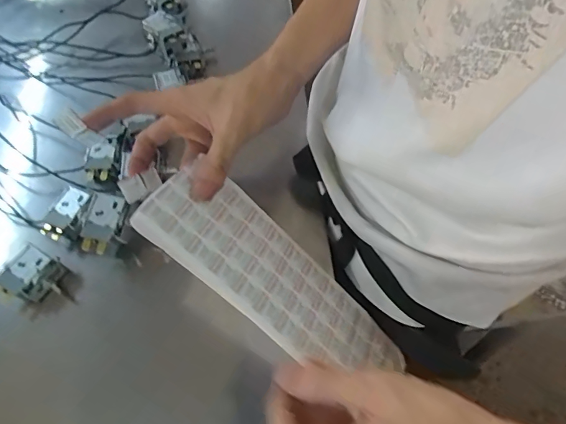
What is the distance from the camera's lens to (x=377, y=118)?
1.035 feet

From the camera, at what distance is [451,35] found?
8.72 inches

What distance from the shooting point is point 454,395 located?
0.864ft

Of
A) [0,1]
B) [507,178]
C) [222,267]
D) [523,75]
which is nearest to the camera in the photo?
[523,75]

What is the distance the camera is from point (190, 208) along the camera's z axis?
35.5cm

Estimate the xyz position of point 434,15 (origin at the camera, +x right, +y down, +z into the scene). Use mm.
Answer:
(79, -103, 231)

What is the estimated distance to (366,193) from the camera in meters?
0.362

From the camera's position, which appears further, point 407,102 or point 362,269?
point 362,269

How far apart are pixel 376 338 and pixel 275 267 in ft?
0.425

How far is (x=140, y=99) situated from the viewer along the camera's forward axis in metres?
0.362

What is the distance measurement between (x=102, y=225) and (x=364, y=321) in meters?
0.258

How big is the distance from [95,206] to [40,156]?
17.0 cm

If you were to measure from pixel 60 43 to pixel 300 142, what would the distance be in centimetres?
32.4

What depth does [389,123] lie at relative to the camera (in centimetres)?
29.9

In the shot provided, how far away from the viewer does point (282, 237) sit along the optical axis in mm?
398

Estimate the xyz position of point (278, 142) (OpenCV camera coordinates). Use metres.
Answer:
(-0.005, -0.085, 0.540)

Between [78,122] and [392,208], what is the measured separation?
10.37 inches

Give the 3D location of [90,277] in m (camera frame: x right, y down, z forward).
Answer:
(-0.184, 0.063, 0.421)

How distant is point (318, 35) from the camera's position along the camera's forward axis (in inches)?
15.50

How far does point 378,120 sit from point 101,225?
0.844ft

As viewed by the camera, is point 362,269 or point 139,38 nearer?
point 362,269

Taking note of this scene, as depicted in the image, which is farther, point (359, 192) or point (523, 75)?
point (359, 192)

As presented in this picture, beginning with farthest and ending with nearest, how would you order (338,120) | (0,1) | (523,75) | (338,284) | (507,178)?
(0,1)
(338,284)
(338,120)
(507,178)
(523,75)
